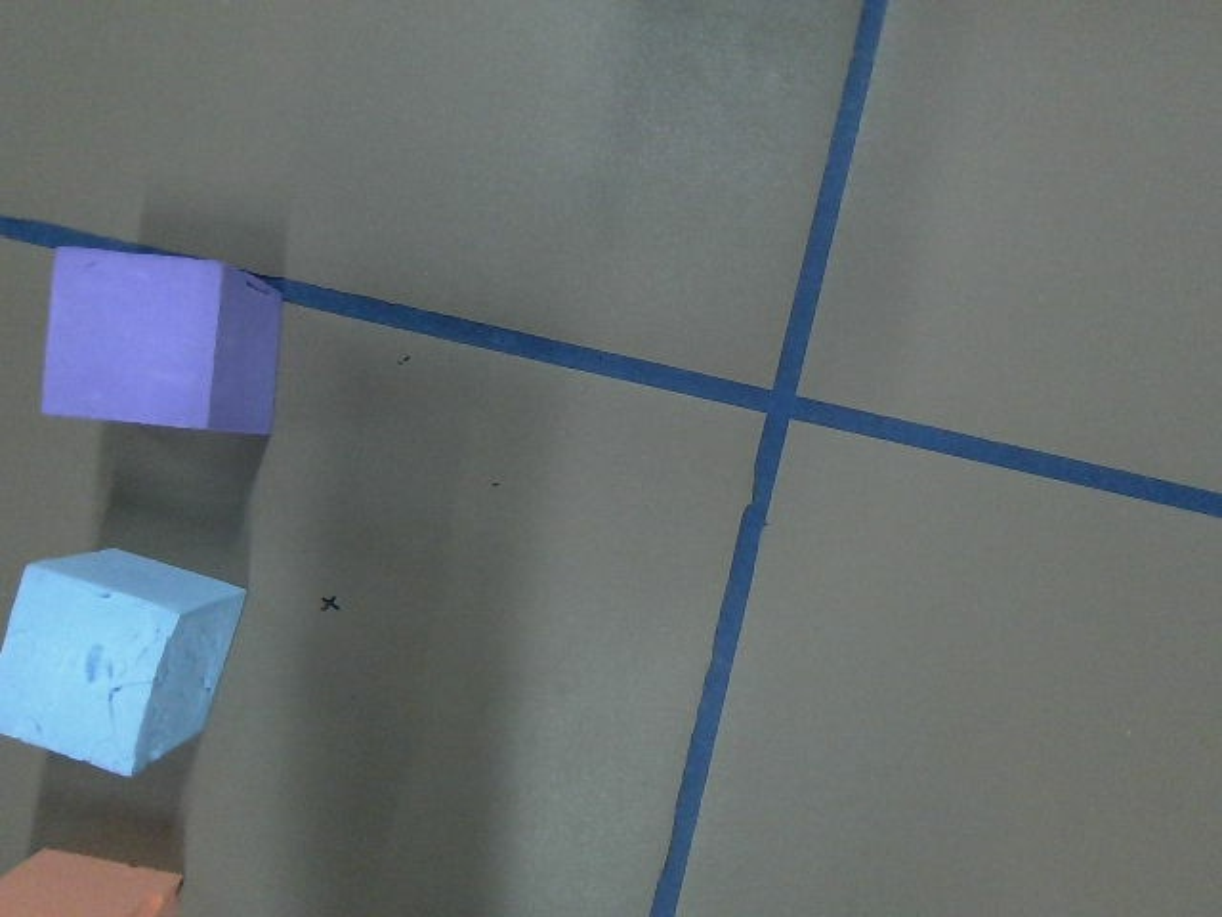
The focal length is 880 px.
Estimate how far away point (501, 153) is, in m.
0.370
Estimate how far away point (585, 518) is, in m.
0.370
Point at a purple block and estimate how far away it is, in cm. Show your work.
Position in the image: (159, 339)
Edge pixels: (155, 423), (170, 257)
Size in the image = sqrt((170 - 155)**2 + (423 - 257)**2) = 167 px
True size ~ 5.8 cm
Depth = focal length * true size / size in the image = 880 * 5.8 / 167 = 30.6 cm
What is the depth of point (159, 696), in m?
0.305
